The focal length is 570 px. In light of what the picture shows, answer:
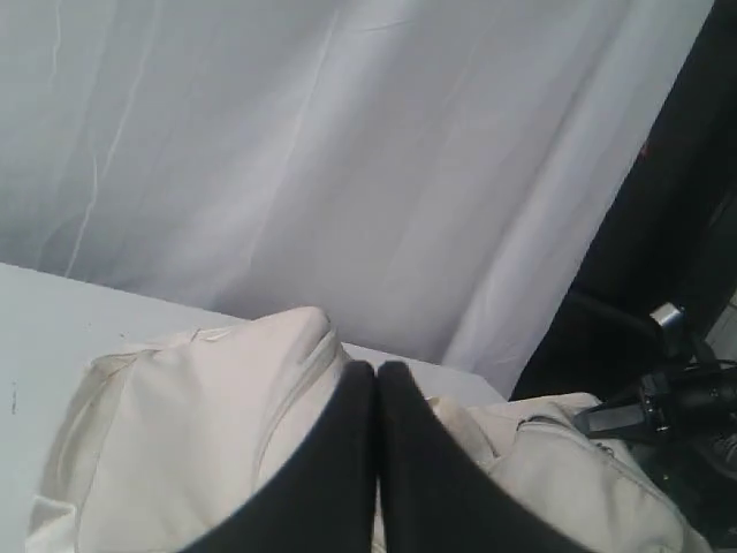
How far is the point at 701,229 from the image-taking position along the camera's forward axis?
1.395 metres

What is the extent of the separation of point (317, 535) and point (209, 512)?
0.965ft

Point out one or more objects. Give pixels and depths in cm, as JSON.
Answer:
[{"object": "bag", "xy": [172, 426], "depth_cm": 37.8}]

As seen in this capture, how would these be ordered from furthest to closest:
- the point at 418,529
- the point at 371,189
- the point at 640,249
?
the point at 640,249 → the point at 371,189 → the point at 418,529

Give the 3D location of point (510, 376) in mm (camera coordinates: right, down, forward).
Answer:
(283, 246, 1120)

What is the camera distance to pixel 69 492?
33.8 centimetres

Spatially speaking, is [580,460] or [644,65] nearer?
[580,460]

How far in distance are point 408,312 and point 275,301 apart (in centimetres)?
24.7

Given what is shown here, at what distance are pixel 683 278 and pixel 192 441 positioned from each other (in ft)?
4.617

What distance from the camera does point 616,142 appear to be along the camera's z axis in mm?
980

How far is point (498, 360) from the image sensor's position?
1.089 metres

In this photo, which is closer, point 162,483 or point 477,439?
point 162,483

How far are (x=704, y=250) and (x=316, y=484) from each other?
5.215 feet

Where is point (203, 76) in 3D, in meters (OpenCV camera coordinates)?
(-0.204, -0.217, 0.710)

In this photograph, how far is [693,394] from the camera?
49.2cm

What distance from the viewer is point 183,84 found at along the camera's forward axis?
706 mm

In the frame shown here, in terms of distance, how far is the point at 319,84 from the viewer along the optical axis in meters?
0.764

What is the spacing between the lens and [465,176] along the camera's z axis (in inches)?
36.09
